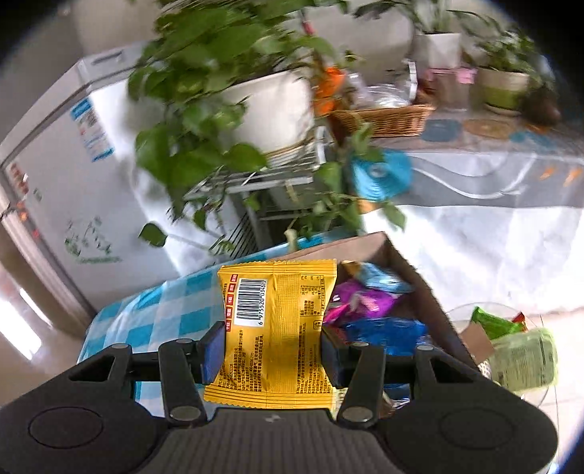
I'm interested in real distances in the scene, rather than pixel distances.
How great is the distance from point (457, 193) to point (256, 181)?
336 mm

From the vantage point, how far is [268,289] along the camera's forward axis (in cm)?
14.0

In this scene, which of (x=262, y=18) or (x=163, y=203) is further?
(x=163, y=203)

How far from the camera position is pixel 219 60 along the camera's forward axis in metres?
0.306

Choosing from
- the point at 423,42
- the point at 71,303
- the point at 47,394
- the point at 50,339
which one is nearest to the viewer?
the point at 47,394

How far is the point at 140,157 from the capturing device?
1.160 ft

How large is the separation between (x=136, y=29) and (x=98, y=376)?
1045 millimetres

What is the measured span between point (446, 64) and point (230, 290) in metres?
0.659

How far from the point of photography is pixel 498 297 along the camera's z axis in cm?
53.8

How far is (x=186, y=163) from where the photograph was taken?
0.381 meters

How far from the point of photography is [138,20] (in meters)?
0.666

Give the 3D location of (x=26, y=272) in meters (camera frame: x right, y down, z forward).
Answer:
(-0.891, 0.108, 0.697)

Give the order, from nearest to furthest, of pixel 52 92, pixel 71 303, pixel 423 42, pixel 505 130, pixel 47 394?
pixel 47 394, pixel 52 92, pixel 505 130, pixel 423 42, pixel 71 303

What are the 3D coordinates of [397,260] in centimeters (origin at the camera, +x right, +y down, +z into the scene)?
(14.0, 3.0, 37.4)

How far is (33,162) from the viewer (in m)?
0.461

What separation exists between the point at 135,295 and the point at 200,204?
0.242 meters

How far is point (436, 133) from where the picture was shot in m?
0.483

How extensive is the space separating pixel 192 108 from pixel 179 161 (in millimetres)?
77

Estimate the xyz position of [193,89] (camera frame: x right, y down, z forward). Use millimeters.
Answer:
(-123, -191, 332)

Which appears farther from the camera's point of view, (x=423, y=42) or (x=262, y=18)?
(x=423, y=42)

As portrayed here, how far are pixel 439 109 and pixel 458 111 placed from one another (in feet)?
0.156

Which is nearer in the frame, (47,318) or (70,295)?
(70,295)

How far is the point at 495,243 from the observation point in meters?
0.476
